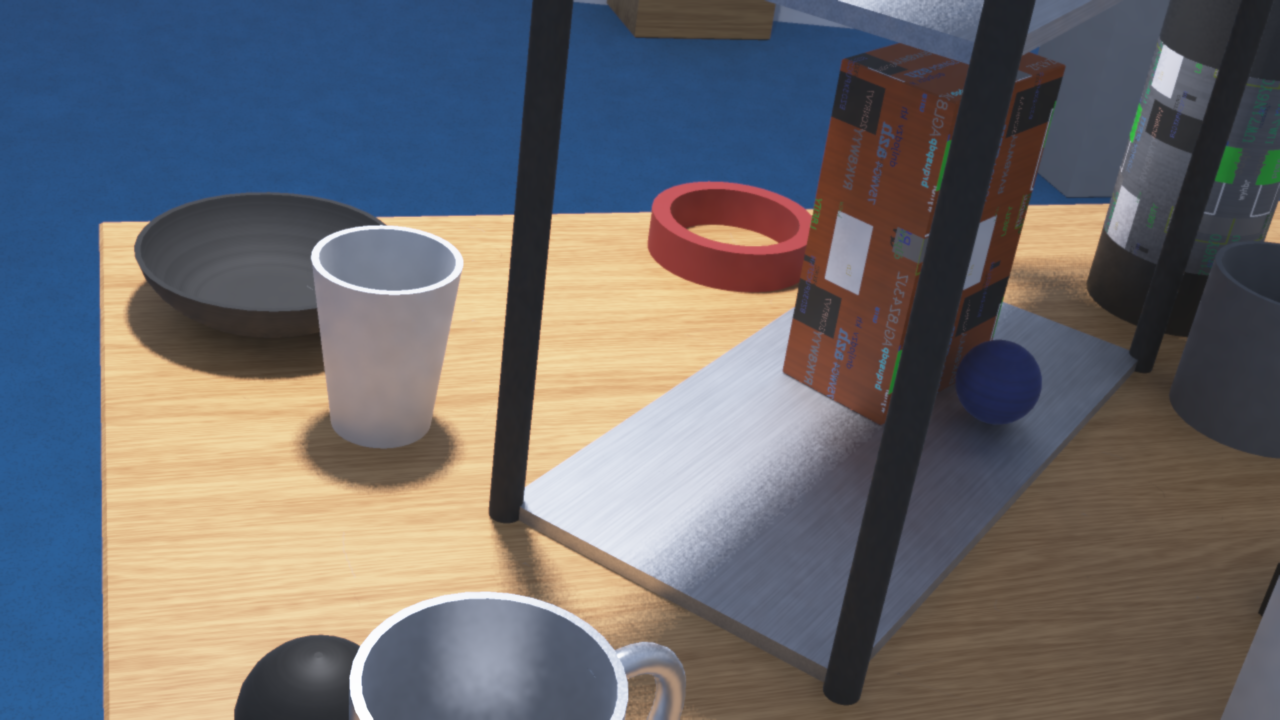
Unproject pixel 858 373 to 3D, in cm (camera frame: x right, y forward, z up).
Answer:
(10.6, 75.2, -0.7)

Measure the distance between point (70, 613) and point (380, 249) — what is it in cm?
91.7

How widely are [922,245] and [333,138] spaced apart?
192.7 cm

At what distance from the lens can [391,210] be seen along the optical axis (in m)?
2.300

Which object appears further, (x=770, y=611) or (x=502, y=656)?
(x=770, y=611)

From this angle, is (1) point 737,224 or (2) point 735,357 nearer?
(2) point 735,357

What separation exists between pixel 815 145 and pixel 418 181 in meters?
0.734

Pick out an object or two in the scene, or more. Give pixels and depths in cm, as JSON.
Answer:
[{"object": "cup", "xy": [384, 329], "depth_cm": 65.9}]

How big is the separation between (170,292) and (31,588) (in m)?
0.878

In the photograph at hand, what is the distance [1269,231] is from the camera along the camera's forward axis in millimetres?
1043

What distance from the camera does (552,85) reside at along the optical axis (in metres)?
0.564

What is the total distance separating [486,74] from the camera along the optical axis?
9.304 ft

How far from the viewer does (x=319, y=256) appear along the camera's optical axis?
67.4 cm

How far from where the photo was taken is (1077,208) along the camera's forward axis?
103.8 centimetres

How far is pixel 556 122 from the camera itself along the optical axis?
573 millimetres

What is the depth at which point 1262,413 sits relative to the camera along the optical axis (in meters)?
0.775

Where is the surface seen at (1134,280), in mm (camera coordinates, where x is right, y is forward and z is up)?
(282, 888, 45)

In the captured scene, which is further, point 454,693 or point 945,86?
point 945,86
